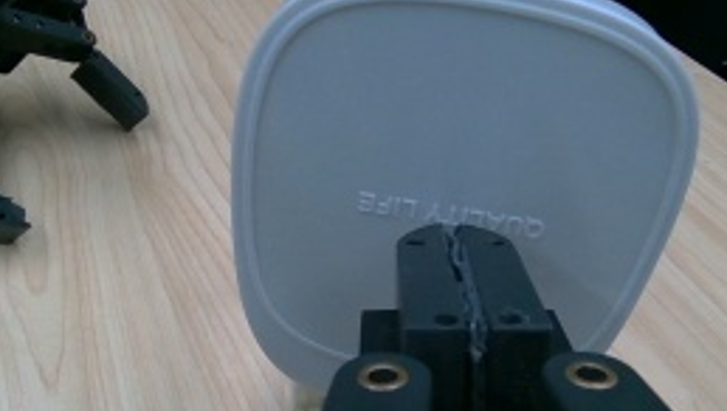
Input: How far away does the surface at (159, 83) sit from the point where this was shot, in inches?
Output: 15
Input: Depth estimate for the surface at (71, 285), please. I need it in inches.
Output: 11
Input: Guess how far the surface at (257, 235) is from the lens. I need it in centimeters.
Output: 14
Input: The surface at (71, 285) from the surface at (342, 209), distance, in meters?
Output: 0.19
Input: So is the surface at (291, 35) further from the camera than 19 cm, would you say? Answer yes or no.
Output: No.
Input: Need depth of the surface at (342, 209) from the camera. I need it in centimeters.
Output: 13
